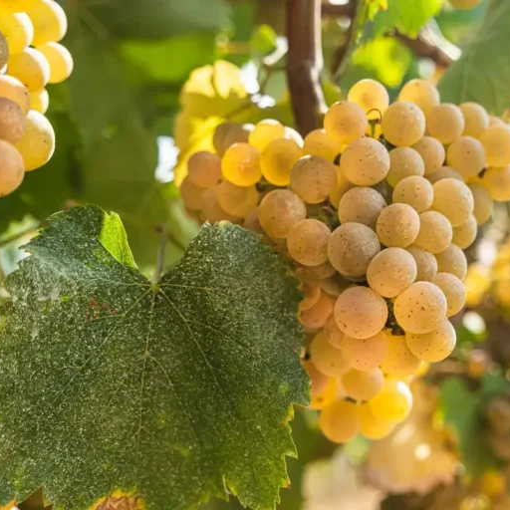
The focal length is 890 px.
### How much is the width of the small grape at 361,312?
14 millimeters.

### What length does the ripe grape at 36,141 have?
15 millimeters.

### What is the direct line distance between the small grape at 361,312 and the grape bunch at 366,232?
23 millimeters.

